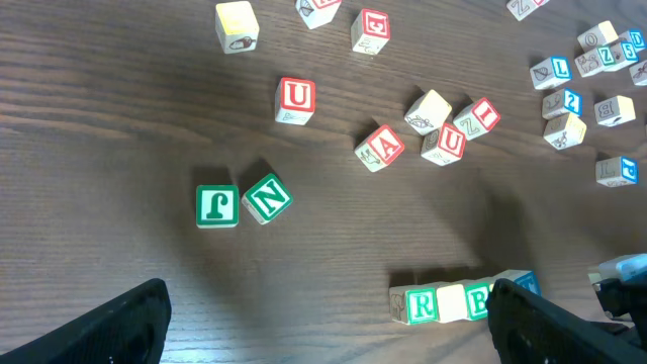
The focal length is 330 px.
(1) Reading the camera's view from left to right, is the gripper reached before the yellow block seen at [233, 18]?
Solution: no
(2) If a horizontal line sweeps down the photo from its top edge, which would it touch first, the red-lettered cube seen at [295, 97] or the green block seen at [216, 206]?
Solution: the red-lettered cube
